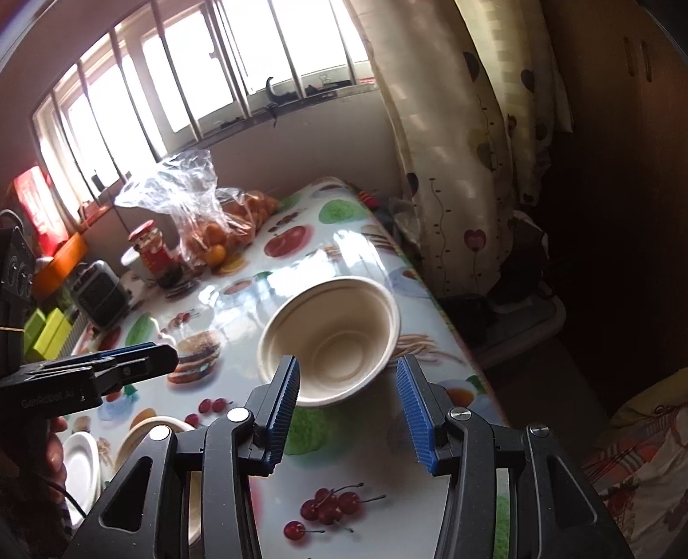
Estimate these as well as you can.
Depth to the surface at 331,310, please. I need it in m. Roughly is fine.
About 0.27 m

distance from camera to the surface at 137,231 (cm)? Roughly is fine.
About 42 cm

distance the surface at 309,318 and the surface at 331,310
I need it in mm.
About 24 mm

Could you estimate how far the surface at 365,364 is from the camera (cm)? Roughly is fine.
About 24 cm

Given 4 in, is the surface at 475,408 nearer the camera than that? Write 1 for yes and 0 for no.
0

